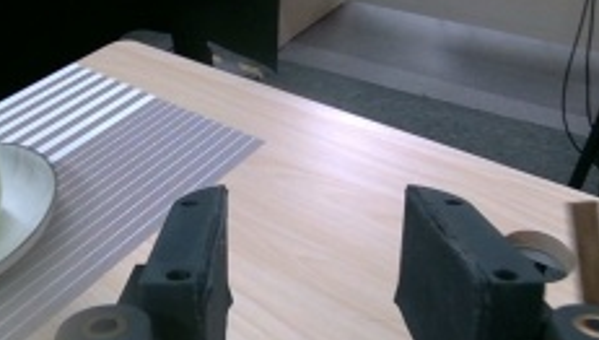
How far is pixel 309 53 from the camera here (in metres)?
2.02

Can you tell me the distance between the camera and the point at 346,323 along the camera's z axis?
365 millimetres

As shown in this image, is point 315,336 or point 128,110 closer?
point 315,336

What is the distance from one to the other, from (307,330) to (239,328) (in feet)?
0.14

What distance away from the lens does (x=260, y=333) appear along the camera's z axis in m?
0.36

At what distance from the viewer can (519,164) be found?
4.886 ft

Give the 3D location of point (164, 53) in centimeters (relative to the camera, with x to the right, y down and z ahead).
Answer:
(-16.3, -14.0, 67.6)

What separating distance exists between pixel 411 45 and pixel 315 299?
1.76 metres

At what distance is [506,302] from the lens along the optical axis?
75mm

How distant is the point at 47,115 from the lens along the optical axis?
1.914ft

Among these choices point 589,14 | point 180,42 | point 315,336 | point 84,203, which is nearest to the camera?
point 315,336

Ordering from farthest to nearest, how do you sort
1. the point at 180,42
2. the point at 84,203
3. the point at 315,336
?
the point at 180,42 → the point at 84,203 → the point at 315,336

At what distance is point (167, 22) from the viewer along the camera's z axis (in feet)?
5.96

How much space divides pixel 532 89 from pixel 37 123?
4.952 feet

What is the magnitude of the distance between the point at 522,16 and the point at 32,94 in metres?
1.26

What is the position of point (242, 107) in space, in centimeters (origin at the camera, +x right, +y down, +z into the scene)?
(-5.9, -6.3, 57.3)

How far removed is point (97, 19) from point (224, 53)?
425mm

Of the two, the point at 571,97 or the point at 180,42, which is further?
the point at 180,42

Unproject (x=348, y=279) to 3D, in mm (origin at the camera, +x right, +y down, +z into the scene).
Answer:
(34, 76, 393)

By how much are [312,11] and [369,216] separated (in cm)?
180.2

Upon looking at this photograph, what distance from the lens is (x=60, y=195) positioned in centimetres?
47.9

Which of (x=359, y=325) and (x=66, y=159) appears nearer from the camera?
(x=359, y=325)

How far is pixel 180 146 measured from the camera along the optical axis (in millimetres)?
526
